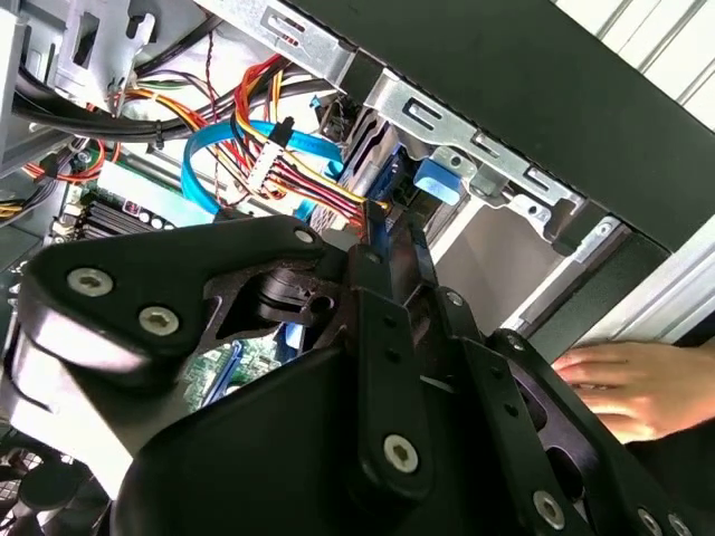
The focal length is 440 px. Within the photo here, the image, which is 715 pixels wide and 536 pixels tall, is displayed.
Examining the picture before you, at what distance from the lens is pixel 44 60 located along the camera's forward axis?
26.5cm

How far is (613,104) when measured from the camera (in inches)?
5.07

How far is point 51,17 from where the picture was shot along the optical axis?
25.3cm

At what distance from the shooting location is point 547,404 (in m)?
0.10

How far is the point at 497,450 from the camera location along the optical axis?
0.07 meters

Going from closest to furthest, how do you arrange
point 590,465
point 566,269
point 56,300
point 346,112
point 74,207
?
point 56,300 → point 590,465 → point 566,269 → point 346,112 → point 74,207

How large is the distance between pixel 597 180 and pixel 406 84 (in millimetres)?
69

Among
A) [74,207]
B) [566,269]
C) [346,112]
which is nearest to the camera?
[566,269]

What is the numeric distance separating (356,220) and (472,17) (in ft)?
0.24

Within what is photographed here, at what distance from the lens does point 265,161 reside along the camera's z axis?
0.469 ft

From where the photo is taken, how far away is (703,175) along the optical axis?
0.14 metres

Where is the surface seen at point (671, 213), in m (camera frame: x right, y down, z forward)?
(0.107, -0.018, 0.148)

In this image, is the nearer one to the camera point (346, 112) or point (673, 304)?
point (346, 112)

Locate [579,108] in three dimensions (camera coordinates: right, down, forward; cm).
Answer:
(6.6, -4.6, 12.9)

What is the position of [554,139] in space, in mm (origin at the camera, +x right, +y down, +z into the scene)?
(60, -39, 134)

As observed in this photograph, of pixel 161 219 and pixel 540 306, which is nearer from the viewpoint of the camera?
pixel 540 306

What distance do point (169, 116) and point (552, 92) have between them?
0.809 feet

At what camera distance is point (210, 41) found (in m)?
0.27

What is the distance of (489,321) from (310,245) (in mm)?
138

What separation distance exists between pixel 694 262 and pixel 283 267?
39.8cm

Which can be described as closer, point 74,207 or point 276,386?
point 276,386

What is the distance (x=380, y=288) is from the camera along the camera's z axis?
10.9 cm

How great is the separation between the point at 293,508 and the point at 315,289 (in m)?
0.06
